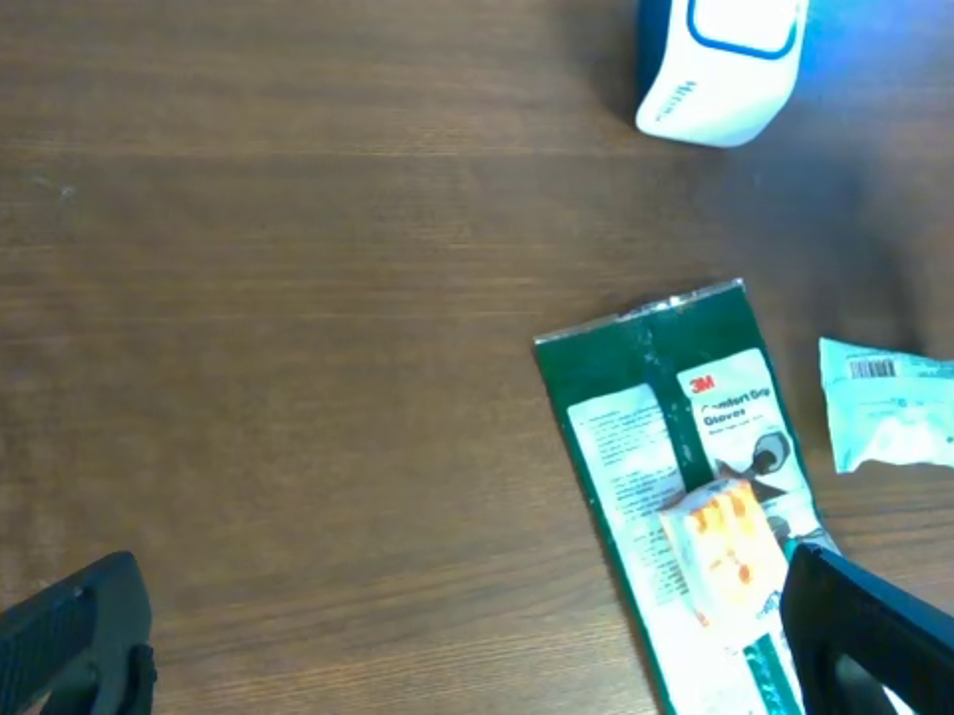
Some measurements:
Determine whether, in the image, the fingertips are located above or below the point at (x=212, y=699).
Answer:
In the image, the fingertips are above the point at (x=212, y=699).
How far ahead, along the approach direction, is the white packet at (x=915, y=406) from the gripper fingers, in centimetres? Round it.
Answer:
Looks like 26 centimetres.
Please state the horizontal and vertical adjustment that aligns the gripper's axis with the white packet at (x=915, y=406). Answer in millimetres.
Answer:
The gripper should go 263 millimetres right and 119 millimetres down.
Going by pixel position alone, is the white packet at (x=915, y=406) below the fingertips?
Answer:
No.
